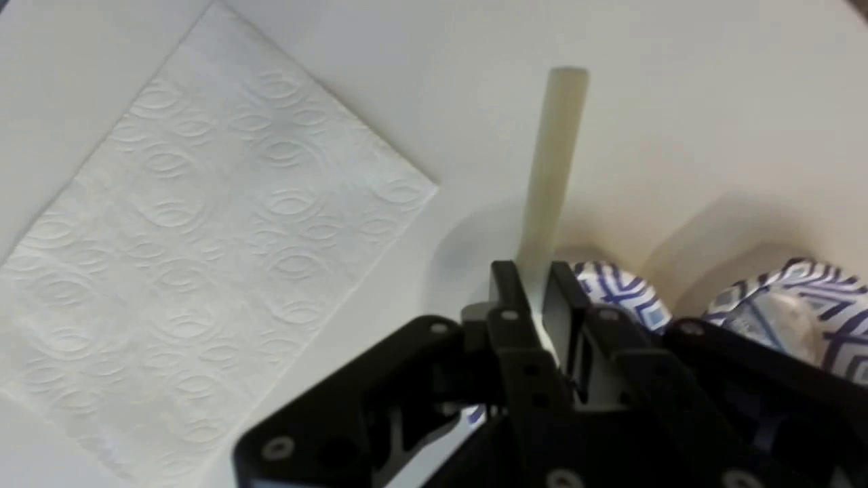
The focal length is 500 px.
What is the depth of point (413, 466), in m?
0.112
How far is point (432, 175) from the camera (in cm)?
32.7
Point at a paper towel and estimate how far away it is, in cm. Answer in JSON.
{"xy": [230, 212], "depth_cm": 31.7}
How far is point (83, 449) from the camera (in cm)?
32.8
